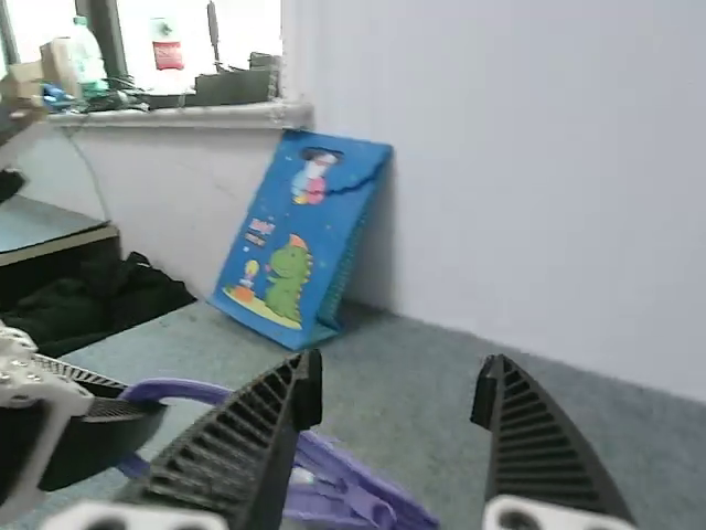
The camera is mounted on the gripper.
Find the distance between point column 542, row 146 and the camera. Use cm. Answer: 46.9 cm
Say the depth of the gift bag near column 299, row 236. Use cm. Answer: 61.8 cm
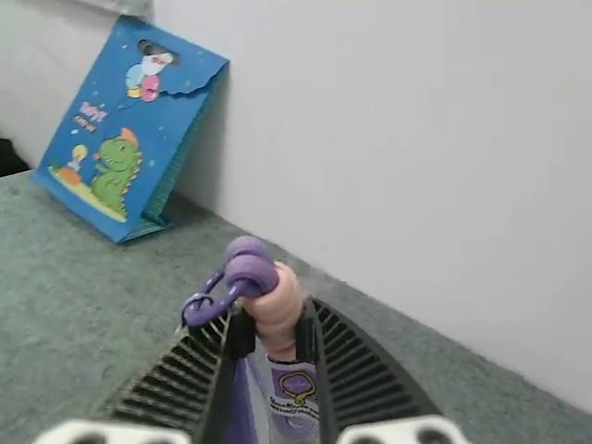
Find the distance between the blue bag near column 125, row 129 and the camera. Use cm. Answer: 54.1 cm
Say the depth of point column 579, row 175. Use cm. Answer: 35.9 cm
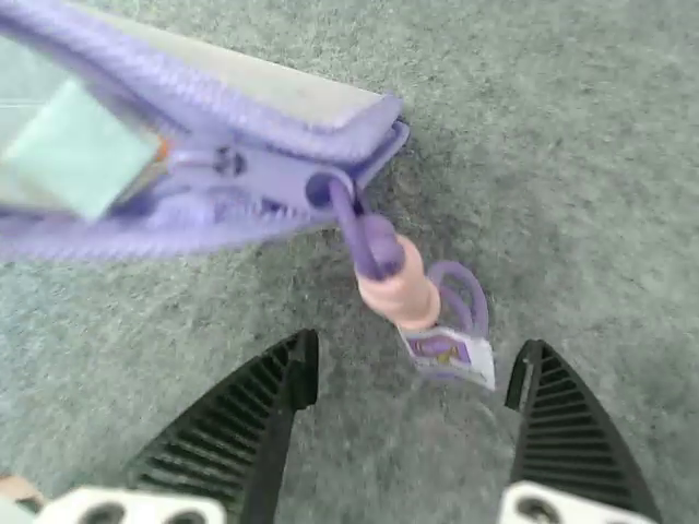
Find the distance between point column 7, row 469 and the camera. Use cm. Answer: 23.2 cm
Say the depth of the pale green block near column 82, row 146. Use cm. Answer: 9.2 cm
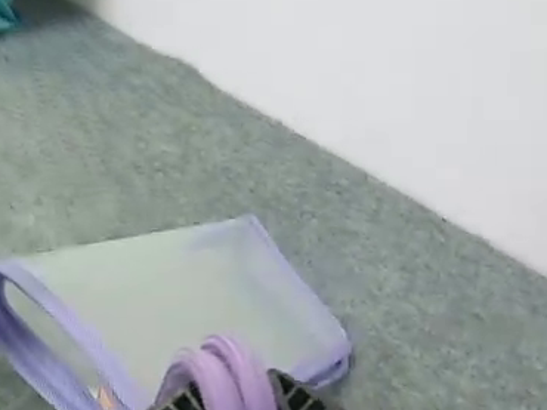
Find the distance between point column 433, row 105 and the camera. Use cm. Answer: 54.9 cm
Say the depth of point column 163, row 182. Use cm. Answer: 52.6 cm
